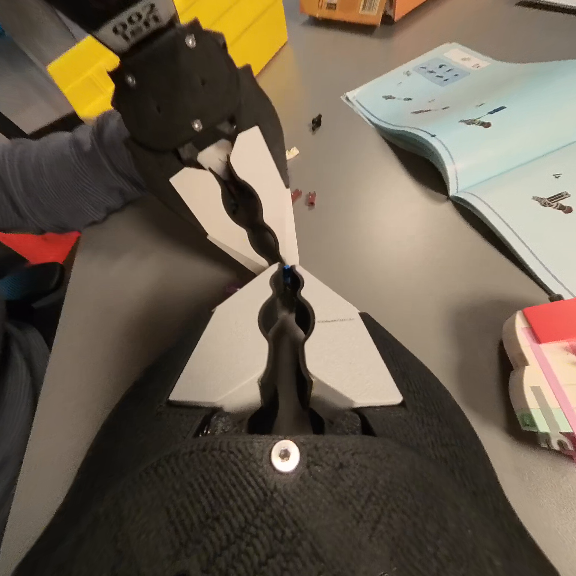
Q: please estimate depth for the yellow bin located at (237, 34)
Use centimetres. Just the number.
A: 31.2
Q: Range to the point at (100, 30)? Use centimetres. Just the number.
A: 10.4
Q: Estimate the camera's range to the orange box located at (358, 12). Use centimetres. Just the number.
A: 32.4
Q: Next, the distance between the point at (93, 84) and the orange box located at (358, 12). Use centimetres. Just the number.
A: 38.5
